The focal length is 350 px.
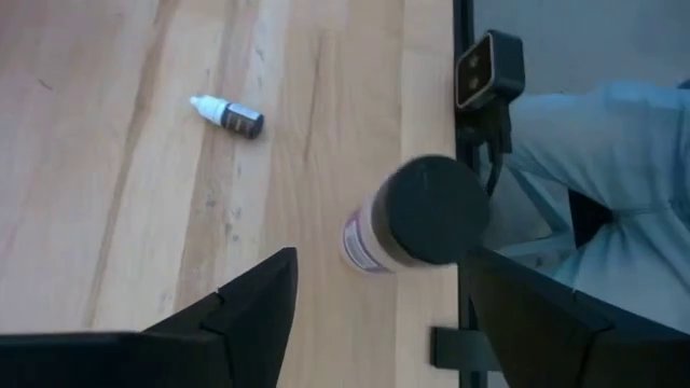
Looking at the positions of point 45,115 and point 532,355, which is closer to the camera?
point 532,355

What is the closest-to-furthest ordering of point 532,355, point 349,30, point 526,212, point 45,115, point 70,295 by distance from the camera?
1. point 532,355
2. point 70,295
3. point 45,115
4. point 349,30
5. point 526,212

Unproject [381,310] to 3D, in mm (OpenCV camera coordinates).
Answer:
(22, 76, 232)

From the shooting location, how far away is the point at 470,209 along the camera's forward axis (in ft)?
0.451

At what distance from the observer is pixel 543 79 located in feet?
4.332

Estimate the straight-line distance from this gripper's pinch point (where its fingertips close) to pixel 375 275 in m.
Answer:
0.133

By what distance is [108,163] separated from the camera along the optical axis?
22.2 cm

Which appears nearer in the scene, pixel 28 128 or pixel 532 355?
pixel 532 355

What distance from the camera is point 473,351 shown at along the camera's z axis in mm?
227

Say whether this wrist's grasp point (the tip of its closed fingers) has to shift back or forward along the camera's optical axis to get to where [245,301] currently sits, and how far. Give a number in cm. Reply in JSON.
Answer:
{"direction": "back", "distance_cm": 4.0}

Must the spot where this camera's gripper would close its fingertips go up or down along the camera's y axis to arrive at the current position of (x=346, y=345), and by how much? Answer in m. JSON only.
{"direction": "down", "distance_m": 0.075}

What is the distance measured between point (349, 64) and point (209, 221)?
159 mm

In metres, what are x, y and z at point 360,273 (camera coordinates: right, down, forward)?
(0.009, 0.051, 0.236)

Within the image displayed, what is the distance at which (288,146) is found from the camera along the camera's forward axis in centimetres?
24.8

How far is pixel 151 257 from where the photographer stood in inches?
8.42

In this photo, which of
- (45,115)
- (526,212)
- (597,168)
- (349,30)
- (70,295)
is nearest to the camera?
(70,295)

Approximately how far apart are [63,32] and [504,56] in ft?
0.996

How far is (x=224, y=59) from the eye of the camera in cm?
25.6

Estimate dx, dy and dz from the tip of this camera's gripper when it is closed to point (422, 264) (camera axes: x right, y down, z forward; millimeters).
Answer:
(18, 7, 25)

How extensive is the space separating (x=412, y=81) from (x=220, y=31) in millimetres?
153

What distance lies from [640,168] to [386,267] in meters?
0.629

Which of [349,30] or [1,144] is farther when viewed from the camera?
[349,30]

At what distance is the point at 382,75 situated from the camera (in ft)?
0.911

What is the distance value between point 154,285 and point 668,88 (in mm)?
842

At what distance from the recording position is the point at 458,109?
27.3 centimetres

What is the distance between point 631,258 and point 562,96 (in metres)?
0.321

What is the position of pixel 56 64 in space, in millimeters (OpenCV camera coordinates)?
(-196, -90, 232)
